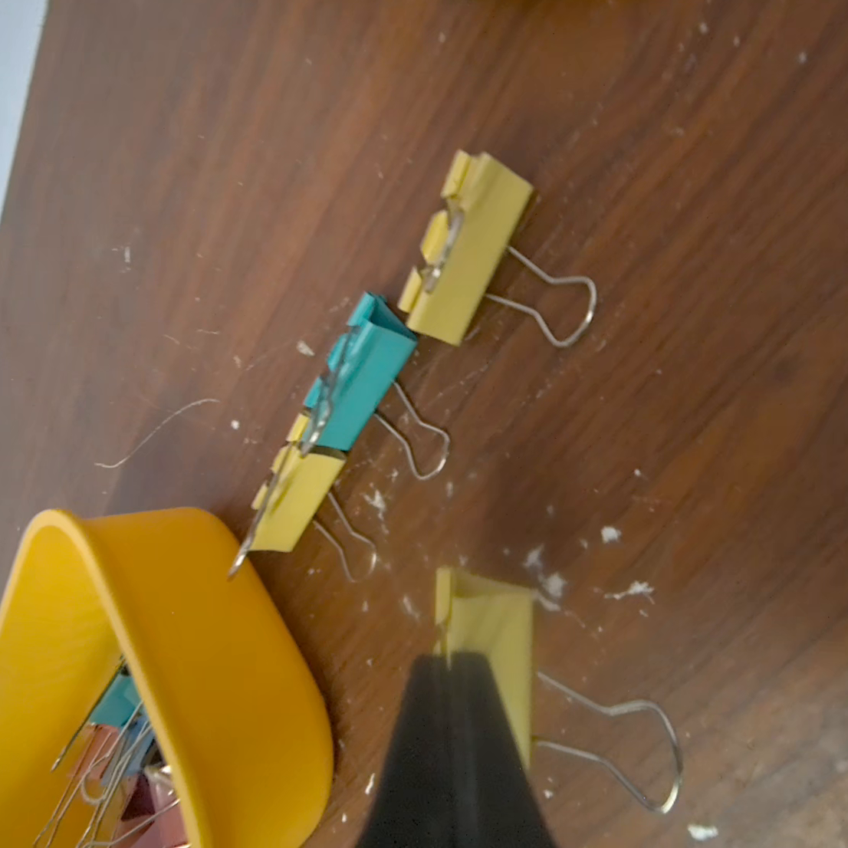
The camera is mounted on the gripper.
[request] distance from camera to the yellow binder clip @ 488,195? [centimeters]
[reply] Roughly 14.7 centimeters.
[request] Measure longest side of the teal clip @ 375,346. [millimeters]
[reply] Roughly 53 millimeters.
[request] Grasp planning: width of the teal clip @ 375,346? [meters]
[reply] Roughly 0.023 meters.
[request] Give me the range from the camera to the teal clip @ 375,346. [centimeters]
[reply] Roughly 17.4 centimeters.
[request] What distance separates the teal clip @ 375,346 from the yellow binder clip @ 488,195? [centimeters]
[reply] Roughly 5.8 centimeters.
